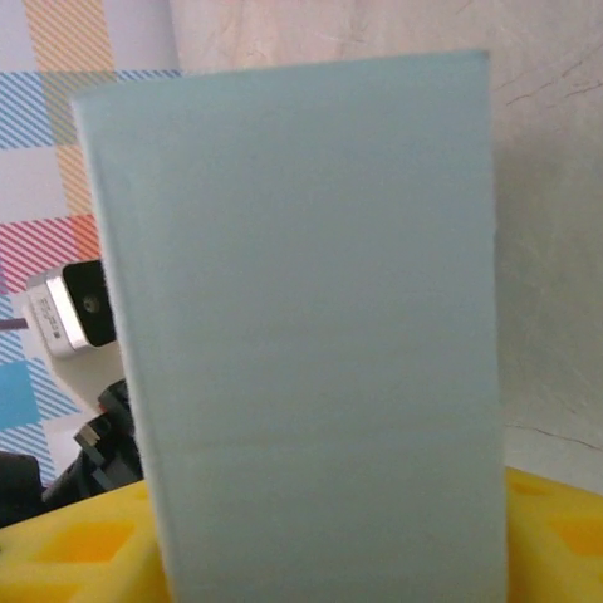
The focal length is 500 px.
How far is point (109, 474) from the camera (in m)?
0.210
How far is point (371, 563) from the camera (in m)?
0.061
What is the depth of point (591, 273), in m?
0.113
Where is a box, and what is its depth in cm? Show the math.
Location: (314, 325)
Edges: (121, 343), (495, 326)
Size in the image = sqrt((495 - 121)^2 + (343 - 326)^2) = 374 px
Physical size ≈ 4.3 cm
Depth = focal length * physical size / size in the image = 500 * 4.3 / 374 = 5.7 cm
